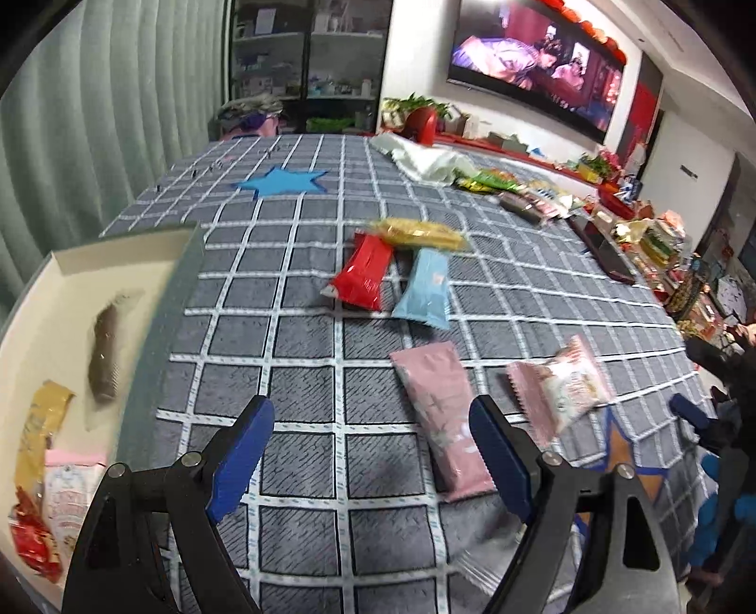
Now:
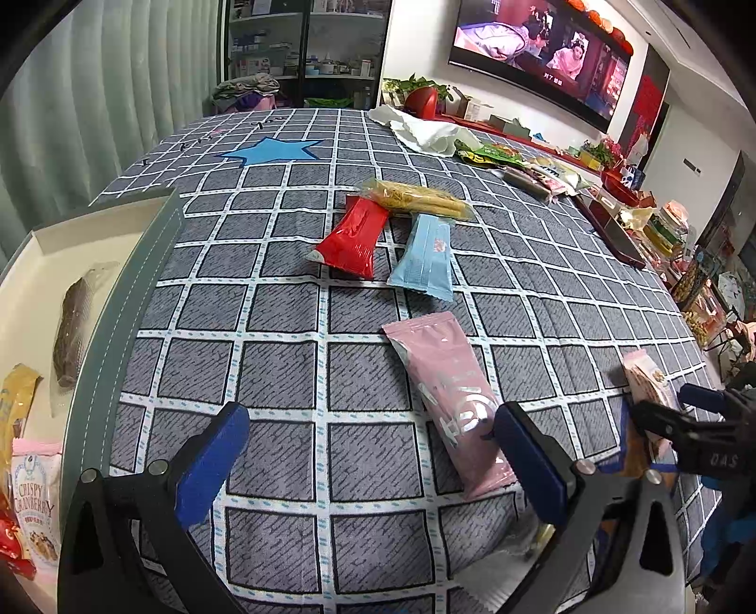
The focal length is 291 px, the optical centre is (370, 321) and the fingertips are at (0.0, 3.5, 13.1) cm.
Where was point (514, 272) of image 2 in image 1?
[506, 298]
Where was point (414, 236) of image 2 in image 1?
[415, 270]
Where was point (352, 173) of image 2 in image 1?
[359, 207]
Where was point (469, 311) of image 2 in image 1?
[464, 337]
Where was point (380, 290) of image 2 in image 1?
[386, 320]
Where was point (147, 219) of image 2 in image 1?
[172, 250]
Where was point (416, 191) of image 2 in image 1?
[417, 227]
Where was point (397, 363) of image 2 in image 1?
[402, 384]
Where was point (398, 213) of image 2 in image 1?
[401, 247]
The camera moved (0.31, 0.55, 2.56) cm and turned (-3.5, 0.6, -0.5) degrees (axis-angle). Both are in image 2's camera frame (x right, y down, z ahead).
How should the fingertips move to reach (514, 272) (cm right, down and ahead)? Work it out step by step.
Same point in image 1: (506, 298)
Lens distortion: too large to triangulate
Estimated depth ~ 19.1 cm
Right of the camera ~ 10.4 cm
Down from the camera ~ -3.6 cm
Offset = (right, down, depth) - fingertips = (10.4, -3.6, 19.1) - (0.0, 3.5, 13.1) = (10.4, -7.1, 6.0) cm
Is that point where the fingertips would close? no
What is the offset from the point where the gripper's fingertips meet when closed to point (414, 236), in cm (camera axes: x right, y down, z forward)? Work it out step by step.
Same point in image 1: (415, 270)
Lens distortion: too large to triangulate
Estimated depth ~ 17.5 cm
Right of the camera ~ 2.7 cm
Down from the camera ~ -5.3 cm
Offset = (right, down, depth) - fingertips = (2.7, -5.3, 17.5) - (0.0, 3.5, 13.1) = (2.7, -8.8, 4.4) cm
Is that point where the fingertips would close? no
